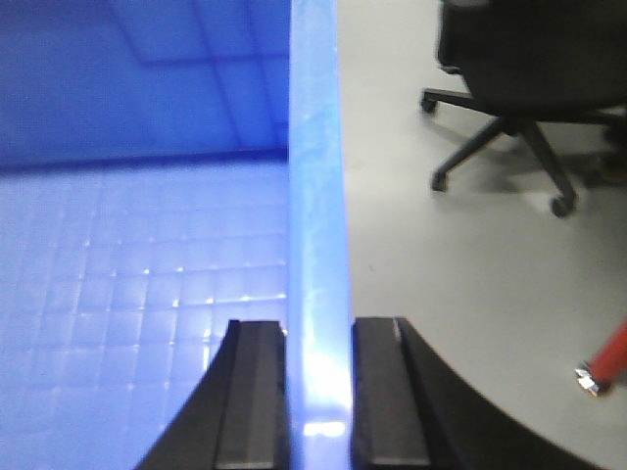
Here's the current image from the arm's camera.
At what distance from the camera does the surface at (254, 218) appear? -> 318 mm
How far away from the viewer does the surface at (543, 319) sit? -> 1023 mm
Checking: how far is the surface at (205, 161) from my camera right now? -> 327 mm
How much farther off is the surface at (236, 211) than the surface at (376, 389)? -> 224 mm
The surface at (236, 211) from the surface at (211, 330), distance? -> 77 mm
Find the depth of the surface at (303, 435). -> 100 mm
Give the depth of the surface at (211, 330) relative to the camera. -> 289 mm
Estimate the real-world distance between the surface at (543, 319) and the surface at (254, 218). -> 902 mm
